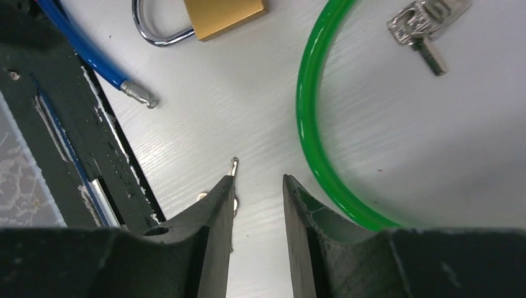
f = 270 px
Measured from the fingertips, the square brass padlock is 10.6 centimeters away.
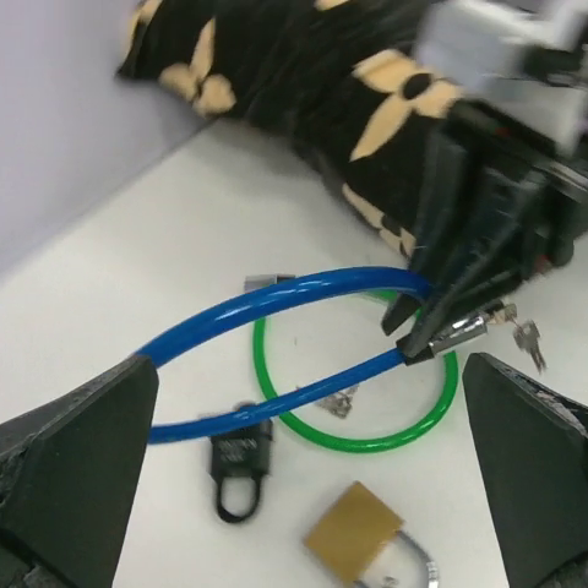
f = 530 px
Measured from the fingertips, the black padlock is 33.8 centimeters away.
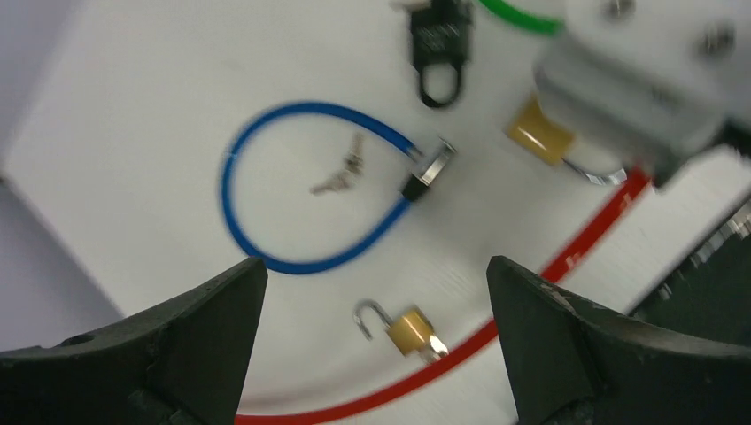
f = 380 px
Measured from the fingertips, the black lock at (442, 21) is 25.9 centimeters away.
